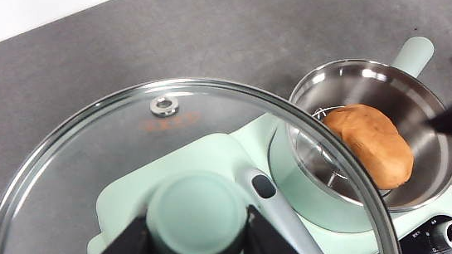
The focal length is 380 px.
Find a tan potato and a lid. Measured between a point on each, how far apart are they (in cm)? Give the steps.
Tan potato: at (362, 125), depth ≈ 35.7 cm
Lid: at (200, 141), depth ≈ 40.2 cm
Offset in the image plane ≈ 15.3 cm
Depth offset = 40.2 - 35.7 = 4.5 cm
Distance = √(offset in the image plane² + depth offset²) = √(15.3² + 4.5²) = 15.9 cm
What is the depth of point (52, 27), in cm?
57.4
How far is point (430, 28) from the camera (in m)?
0.593
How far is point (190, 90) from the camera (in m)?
0.178
